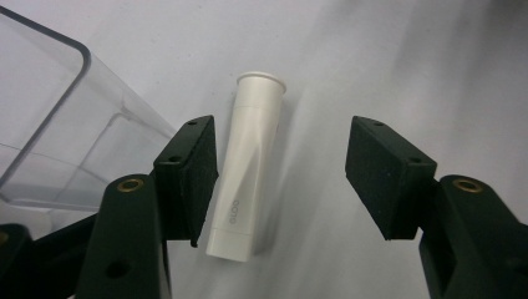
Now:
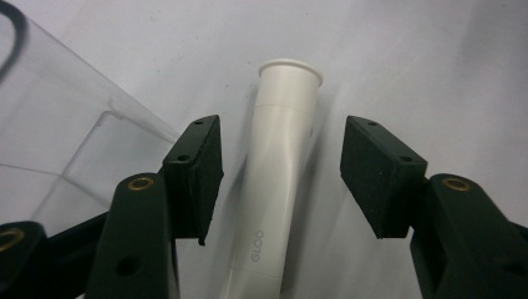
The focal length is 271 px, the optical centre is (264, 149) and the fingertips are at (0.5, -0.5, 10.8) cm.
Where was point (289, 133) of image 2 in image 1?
[259, 128]
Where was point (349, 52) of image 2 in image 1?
[310, 66]
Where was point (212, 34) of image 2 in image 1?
[201, 52]
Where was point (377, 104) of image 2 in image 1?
[332, 106]
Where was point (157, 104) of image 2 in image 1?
[158, 107]
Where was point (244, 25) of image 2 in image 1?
[227, 45]
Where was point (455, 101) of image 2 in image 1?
[392, 103]
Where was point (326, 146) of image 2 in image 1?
[290, 139]
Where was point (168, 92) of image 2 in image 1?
[167, 98]
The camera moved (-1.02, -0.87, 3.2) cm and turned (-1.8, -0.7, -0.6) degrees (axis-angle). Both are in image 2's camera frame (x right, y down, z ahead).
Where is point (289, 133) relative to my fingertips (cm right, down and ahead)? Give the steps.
Same point in image 1: (259, 128)
Lens distortion: small
Corrected for the turn = (259, 128) rotated by (1.8, 0.7, 0.6) degrees = (263, 119)
Shift in x = 263 - 289 = -26 px
Pixels from centre = 263 - 264 = -1 px
Depth = (focal length * move right - pixels from centre * move ahead) / shift = (271 * (-1.02) - (-1) * 3.2) / (-26) = (-276.42 - (-3.2)) / (-26) = -273.22 / (-26) = 10.5 cm
Right of the camera = (x - centre x) * depth / focal length = (289 - 264) * 10.5 / 271 = 1.0 cm
Down from the camera = (y - centre y) * depth / focal length = (133 - 149) * 10.5 / 271 = -0.6 cm
From the fingertips = (right, down, depth) - fingertips = (1.0, -0.6, 10.5) - (0.5, -0.5, 10.8) = (0.5, -0.1, -0.3) cm
Between the fingers? yes
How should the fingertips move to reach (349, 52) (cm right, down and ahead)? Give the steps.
Same point in image 1: (310, 66)
Lens distortion: small
Corrected for the turn = (310, 66) rotated by (1.8, 0.7, 0.6) degrees = (315, 57)
Shift in x = 315 - 349 = -34 px
Pixels from centre = 315 - 264 = 51 px
Depth = (focal length * move right - pixels from centre * move ahead) / shift = (271 * (-1.02) - 51 * 3.2) / (-34) = (-276.42 - 163.2) / (-34) = -439.62 / (-34) = 12.9 cm
Right of the camera = (x - centre x) * depth / focal length = (349 - 264) * 12.9 / 271 = 4.0 cm
Down from the camera = (y - centre y) * depth / focal length = (52 - 149) * 12.9 / 271 = -4.6 cm
From the fingertips = (right, down, depth) - fingertips = (4.0, -4.6, 12.9) - (0.5, -0.5, 10.8) = (3.5, -4.1, 2.1) cm
Between the fingers? no
